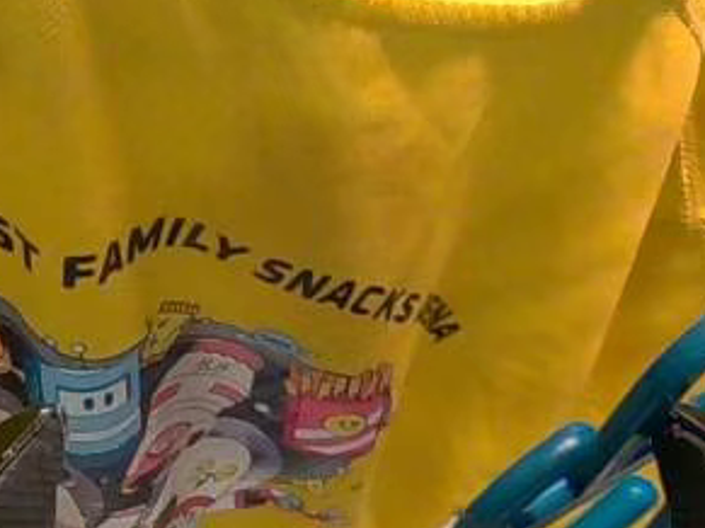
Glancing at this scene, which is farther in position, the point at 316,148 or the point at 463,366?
the point at 463,366

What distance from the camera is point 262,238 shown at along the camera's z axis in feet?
0.892

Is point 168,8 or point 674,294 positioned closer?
point 168,8

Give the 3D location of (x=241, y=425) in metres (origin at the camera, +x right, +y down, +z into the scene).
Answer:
(-0.041, 0.059, 0.354)

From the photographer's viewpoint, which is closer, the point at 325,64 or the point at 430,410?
the point at 325,64

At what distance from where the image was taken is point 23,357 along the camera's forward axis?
0.956 ft

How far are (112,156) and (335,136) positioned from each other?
5.4cm

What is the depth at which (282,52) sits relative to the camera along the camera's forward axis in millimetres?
218

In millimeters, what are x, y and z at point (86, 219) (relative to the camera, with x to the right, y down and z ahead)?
(-69, -11, 247)

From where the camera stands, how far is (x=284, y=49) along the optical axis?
217 millimetres

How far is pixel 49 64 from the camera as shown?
0.203 metres

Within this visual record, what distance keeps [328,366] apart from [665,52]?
14.2 centimetres

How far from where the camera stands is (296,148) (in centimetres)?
23.9

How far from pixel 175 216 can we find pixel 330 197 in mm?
43

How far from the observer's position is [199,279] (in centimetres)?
28.9

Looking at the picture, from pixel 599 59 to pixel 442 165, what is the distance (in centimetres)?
4.7

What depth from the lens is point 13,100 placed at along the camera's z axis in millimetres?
210

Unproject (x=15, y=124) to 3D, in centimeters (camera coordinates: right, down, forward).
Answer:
(-7.6, -3.1, 21.5)

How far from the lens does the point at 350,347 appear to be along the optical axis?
1.043ft

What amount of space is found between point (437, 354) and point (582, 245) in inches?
3.24

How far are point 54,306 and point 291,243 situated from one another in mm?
71
